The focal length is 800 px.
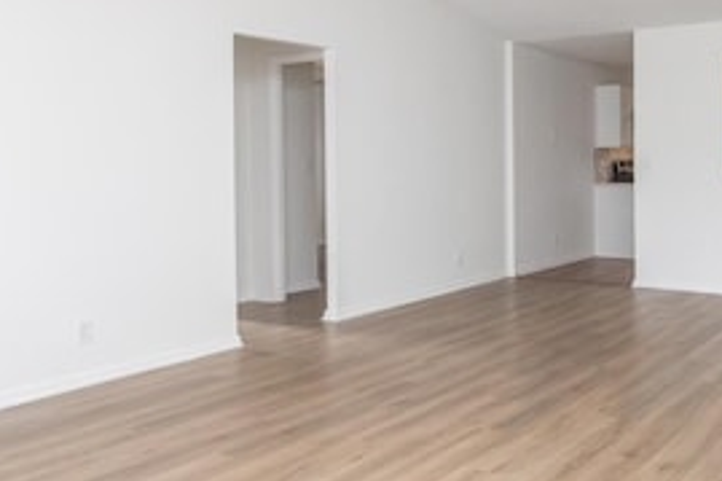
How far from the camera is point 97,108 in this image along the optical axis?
16.0 feet

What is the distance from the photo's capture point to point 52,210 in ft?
15.5

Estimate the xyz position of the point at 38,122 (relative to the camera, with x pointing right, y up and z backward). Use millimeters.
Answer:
(-1631, 649, -4643)

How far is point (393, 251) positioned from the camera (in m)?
6.80

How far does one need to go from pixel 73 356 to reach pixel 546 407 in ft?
8.55

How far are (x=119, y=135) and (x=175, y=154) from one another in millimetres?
380

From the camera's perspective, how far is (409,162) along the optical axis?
6883mm

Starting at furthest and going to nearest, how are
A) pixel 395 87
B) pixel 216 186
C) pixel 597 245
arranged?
pixel 597 245, pixel 395 87, pixel 216 186

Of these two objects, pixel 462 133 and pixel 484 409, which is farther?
pixel 462 133

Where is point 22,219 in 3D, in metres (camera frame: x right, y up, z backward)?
(-1.68, 0.14, -4.63)

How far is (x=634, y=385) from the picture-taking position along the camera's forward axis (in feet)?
13.8

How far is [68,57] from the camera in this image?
4725mm

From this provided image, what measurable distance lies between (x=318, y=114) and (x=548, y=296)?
288cm

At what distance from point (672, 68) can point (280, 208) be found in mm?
3749

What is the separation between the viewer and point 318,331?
238 inches

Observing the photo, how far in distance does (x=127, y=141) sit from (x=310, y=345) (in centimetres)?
175

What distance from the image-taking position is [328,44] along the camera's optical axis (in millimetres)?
6084

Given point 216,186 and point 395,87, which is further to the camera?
point 395,87

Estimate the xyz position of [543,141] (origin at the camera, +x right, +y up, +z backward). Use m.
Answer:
(2.00, 1.09, -8.48)

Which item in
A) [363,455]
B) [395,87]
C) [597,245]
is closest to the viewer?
[363,455]

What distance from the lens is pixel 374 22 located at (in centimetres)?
643

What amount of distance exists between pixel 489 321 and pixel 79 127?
3062mm

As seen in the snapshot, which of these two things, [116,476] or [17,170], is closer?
[116,476]
